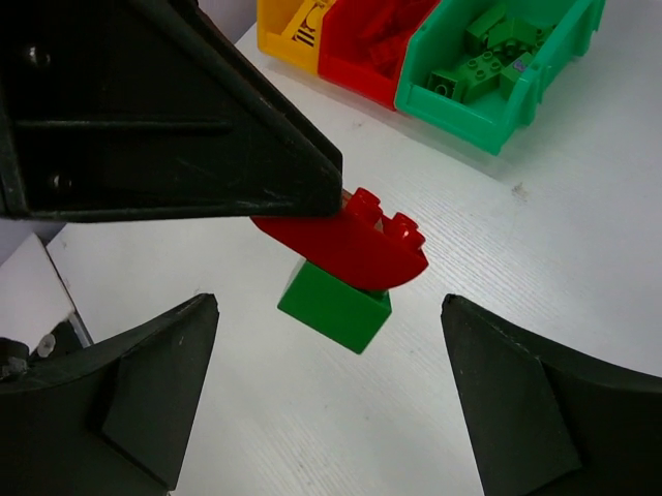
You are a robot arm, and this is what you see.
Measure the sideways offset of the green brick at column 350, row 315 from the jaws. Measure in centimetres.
right by 0.7

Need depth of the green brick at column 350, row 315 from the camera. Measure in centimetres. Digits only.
13.0

